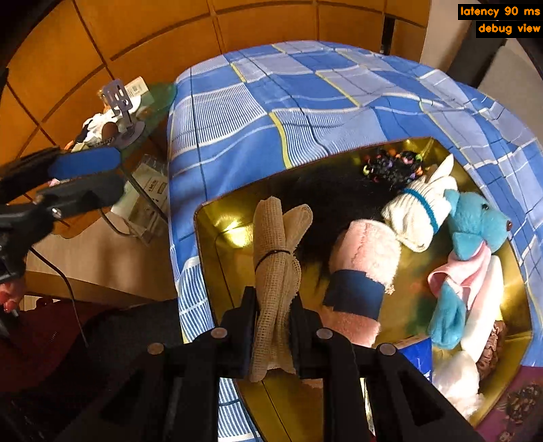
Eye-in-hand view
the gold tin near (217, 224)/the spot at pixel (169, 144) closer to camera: The gold tin near (217, 224)
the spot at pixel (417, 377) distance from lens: 46 millimeters
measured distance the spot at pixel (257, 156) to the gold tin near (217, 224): 99 millimeters
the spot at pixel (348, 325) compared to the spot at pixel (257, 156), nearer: The spot at pixel (348, 325)
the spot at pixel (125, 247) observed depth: 782 millimeters
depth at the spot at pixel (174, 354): 66 millimeters
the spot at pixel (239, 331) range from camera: 81 millimeters
